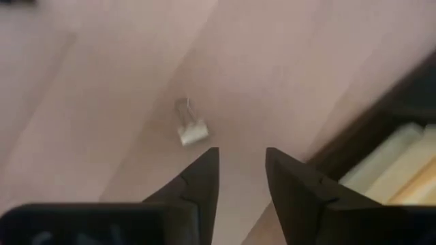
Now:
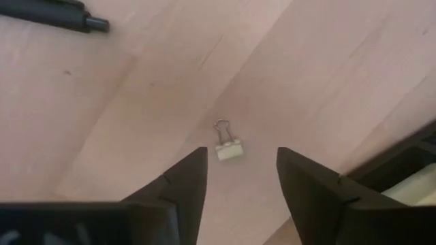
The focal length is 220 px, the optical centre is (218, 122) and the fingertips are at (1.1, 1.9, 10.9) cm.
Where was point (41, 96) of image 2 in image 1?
out of view
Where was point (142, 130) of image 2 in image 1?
[91, 118]
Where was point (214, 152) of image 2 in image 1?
[177, 135]
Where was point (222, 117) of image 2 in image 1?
[181, 95]
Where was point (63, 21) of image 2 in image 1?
out of view
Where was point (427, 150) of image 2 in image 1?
[395, 114]
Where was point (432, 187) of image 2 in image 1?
[404, 148]
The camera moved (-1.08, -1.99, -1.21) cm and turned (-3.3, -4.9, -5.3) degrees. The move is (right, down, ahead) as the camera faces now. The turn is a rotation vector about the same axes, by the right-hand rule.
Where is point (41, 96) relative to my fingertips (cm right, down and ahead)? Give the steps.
In image 1: out of view, so can't triangulate
Estimated depth ≈ 11.9 cm
Right of the camera = (x - centre x) × depth / focal length = (41 - 218) × 11.9 / 220 = -9.6 cm
Down from the camera = (y - centre y) × depth / focal length = (96 - 122) × 11.9 / 220 = -1.4 cm
From the fingertips = (right, down, depth) - fingertips = (-9.6, -1.4, 11.9) - (1.1, 1.9, 10.9) = (-10.7, -3.3, 1.0) cm
Between the fingers? no
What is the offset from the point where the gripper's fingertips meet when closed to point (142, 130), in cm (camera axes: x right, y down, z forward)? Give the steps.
In image 1: (91, 118)
Lens distortion: small
Without the rotation = (91, 118) rotated by (3.3, 4.9, 5.3) degrees = (116, 95)
Disparity in y = 95 - 130 = -35 px
Pixels from centre = 95 - 122 = -27 px
Depth = (focal length × move down - pixels from centre × move ahead) / disparity = (220 × (-1.99) - (-27) × (-1.21)) / (-35) = (-437.8 - 32.67) / (-35) = -470.47 / (-35) = 13.4 cm
Right of the camera = (x - centre x) × depth / focal length = (142 - 218) × 13.4 / 220 = -4.6 cm
Down from the camera = (y - centre y) × depth / focal length = (130 - 122) × 13.4 / 220 = 0.5 cm
From the fingertips = (right, down, depth) - fingertips = (-4.6, 0.5, 13.4) - (1.1, 1.9, 10.9) = (-5.7, -1.4, 2.5) cm
Between the fingers? no
